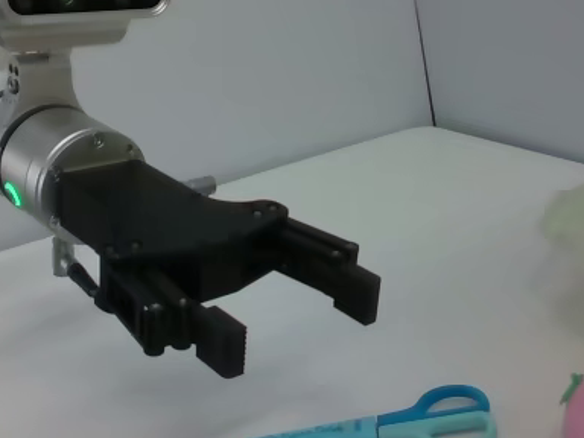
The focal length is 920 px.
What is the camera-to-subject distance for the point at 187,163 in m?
0.909

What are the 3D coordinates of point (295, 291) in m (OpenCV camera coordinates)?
(0.003, 0.050, 0.639)

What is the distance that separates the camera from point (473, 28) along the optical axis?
87.7cm

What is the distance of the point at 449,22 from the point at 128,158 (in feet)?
1.812

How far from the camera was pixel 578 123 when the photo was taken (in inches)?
30.61

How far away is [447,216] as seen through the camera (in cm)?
72.5

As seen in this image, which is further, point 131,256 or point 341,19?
point 341,19

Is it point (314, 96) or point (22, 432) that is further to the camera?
point (314, 96)

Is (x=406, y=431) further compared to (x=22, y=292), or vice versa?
(x=22, y=292)

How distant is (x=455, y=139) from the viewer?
92.8 cm

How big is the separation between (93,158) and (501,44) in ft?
1.699

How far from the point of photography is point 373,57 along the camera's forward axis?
0.960m

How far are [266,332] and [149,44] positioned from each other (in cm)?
38.2

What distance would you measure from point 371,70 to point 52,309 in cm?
44.1

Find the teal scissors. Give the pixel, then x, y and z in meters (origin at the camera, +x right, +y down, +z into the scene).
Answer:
(376, 428), at (0.040, 0.098, 0.443)

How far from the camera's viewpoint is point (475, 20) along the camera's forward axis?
2.854ft

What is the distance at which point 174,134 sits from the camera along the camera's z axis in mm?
896

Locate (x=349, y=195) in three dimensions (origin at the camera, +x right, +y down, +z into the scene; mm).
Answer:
(51, -21, 819)
